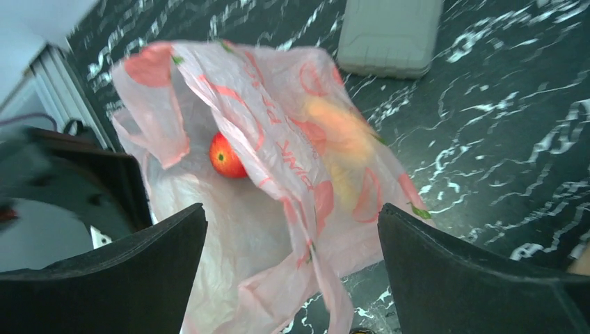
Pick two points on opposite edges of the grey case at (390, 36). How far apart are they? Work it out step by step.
True size ≈ 11.7 cm
Opposite edges: (341, 32), (435, 40)
Size in the image = √((435 − 341)² + (40 − 32)²) = 94 px
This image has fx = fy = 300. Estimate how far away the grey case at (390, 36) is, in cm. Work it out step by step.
Distance from the camera = focal length × true size ÷ size in the image = 300 × 11.7 ÷ 94 = 37.3 cm
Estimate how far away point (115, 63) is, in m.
0.588
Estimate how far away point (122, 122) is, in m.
0.376
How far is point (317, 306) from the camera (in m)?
0.428
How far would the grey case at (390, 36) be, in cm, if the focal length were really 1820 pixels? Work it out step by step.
Distance from the camera = focal length × true size ÷ size in the image = 1820 × 11.7 ÷ 94 = 226.5 cm
